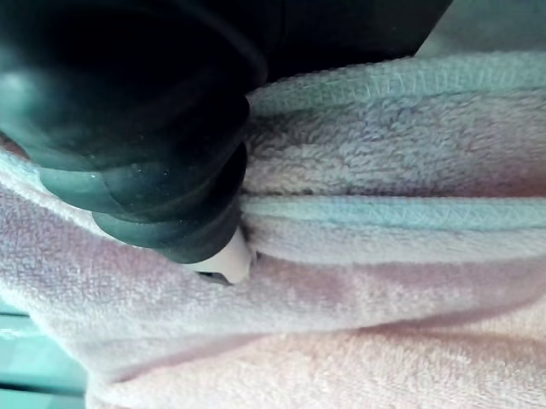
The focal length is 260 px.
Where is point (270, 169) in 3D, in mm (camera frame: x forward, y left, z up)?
(71, -1, 12)

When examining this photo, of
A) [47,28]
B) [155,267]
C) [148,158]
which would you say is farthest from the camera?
[155,267]

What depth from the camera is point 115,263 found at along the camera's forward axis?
10.1 cm

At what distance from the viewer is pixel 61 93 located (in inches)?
1.55

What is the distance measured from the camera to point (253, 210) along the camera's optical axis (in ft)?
0.257

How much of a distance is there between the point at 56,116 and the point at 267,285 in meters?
0.086

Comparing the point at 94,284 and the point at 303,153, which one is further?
the point at 94,284

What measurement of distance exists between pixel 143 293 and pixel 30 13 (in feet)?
0.308

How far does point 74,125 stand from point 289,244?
65 mm

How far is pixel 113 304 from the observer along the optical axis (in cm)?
10.5

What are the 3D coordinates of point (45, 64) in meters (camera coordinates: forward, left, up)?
(0.036, 0.032, 0.021)

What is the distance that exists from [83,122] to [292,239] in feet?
0.206

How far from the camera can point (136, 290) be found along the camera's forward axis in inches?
4.04

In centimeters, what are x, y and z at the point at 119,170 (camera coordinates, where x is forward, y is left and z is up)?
(5.5, 3.2, 0.9)

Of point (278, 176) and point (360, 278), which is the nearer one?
point (278, 176)

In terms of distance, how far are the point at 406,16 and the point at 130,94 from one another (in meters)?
0.062

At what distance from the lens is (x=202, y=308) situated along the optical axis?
0.356 ft

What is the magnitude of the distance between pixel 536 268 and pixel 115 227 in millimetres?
141

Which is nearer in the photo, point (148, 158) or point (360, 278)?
point (148, 158)

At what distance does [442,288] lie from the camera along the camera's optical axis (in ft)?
0.325

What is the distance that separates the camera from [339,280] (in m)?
0.104

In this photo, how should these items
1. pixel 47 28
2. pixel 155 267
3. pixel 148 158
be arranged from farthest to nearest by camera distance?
pixel 155 267 > pixel 148 158 > pixel 47 28

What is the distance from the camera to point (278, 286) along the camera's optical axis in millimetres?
106
